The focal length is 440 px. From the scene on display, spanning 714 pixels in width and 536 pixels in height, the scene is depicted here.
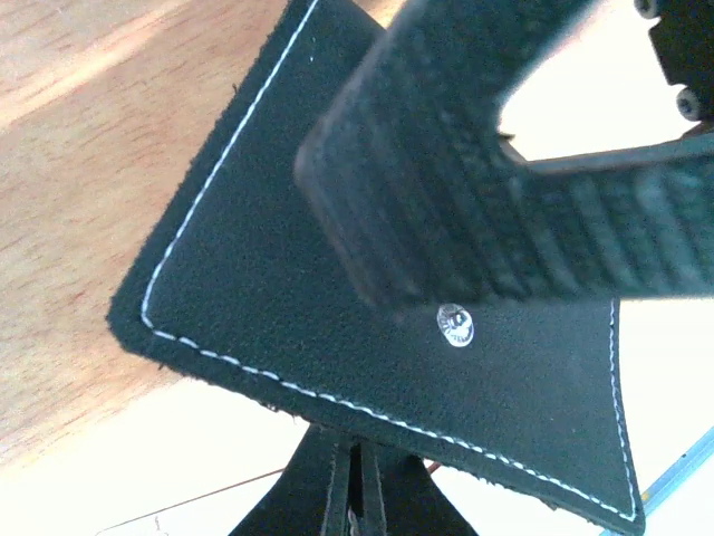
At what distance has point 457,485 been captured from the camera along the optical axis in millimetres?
148

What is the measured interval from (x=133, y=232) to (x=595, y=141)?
13.1 cm

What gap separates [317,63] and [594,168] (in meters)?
0.06

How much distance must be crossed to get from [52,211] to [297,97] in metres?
0.05

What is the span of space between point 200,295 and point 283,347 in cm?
1.5

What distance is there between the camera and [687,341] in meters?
0.18

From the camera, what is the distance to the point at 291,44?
0.07 m

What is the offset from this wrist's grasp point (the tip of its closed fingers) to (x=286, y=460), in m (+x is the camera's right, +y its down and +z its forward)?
(-0.019, 0.021, 0.026)

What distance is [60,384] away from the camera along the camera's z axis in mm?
94

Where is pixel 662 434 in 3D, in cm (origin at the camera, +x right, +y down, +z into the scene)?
(13.6, 7.5, 19.0)

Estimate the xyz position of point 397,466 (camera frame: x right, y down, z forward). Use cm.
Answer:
(0.6, 2.9, 6.4)

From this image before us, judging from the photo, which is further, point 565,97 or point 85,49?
point 565,97

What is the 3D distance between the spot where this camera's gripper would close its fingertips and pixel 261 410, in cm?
3.1

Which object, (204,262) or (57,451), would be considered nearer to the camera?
(204,262)

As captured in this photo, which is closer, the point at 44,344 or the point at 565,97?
the point at 44,344

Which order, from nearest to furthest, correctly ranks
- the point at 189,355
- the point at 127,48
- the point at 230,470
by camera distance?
1. the point at 189,355
2. the point at 127,48
3. the point at 230,470

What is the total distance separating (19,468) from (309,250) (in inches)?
3.33

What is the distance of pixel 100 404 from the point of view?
0.10 metres

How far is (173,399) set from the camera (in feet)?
0.34

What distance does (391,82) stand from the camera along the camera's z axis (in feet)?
0.10

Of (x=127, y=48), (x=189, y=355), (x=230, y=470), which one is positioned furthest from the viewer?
(x=230, y=470)

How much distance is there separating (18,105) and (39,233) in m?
0.02

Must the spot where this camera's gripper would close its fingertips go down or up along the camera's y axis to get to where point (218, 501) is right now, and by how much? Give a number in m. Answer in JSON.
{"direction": "down", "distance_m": 0.029}

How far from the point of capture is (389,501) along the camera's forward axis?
0.06m

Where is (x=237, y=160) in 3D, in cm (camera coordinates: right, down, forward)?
(-1.9, -1.7, 6.9)

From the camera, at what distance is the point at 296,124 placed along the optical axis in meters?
0.07

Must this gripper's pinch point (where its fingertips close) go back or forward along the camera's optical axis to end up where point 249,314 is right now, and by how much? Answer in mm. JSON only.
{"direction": "back", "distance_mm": 29}
